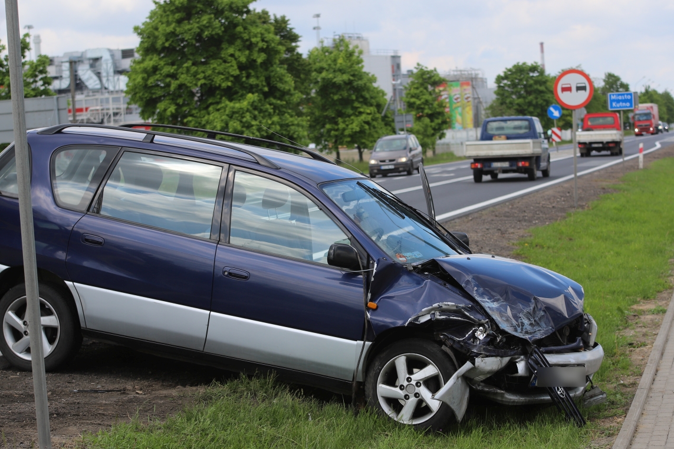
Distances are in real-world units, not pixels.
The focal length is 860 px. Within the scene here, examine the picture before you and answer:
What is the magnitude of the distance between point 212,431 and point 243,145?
7.78 feet

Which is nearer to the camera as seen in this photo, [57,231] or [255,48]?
[57,231]

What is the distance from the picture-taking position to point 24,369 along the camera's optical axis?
6.11 metres

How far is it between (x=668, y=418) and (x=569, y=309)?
0.93 meters

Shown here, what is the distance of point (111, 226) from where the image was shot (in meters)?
5.79

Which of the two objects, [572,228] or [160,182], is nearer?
[160,182]

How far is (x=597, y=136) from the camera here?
5173 cm

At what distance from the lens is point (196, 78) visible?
136ft

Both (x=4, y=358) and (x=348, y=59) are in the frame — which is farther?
(x=348, y=59)

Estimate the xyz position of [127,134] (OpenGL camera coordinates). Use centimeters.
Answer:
(-150, 65, -620)

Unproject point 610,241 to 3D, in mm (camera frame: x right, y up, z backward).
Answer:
(4327, -275, -13636)

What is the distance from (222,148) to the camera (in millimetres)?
5903

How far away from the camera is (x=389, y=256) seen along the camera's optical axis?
5.25 m

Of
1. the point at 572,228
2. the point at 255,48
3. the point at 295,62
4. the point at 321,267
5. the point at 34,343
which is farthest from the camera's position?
the point at 295,62

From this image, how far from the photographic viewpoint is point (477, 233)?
46.4 feet

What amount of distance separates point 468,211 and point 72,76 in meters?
22.2

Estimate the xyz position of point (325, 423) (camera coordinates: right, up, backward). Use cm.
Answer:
(-6, -114, -494)

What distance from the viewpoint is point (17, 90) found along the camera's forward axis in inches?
151

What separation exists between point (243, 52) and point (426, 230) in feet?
122

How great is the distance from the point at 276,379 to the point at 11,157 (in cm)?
253

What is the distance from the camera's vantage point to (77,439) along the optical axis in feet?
14.8

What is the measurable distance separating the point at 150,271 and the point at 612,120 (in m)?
58.7

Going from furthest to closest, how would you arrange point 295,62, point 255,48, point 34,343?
1. point 295,62
2. point 255,48
3. point 34,343
